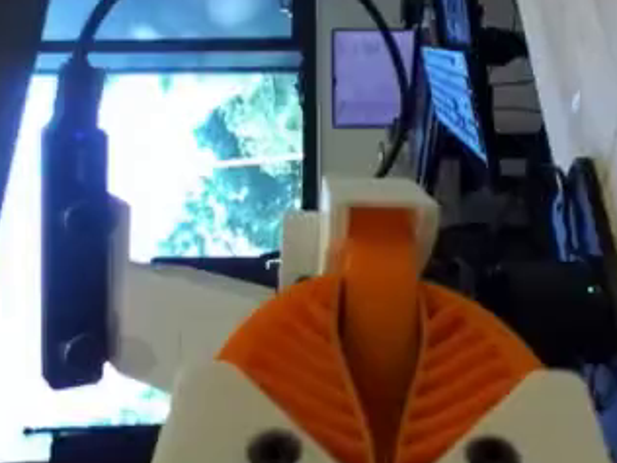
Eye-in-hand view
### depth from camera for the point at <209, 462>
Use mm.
114 mm

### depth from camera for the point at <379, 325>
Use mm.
152 mm

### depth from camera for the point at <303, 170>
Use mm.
3067 mm

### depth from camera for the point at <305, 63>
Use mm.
3163 mm

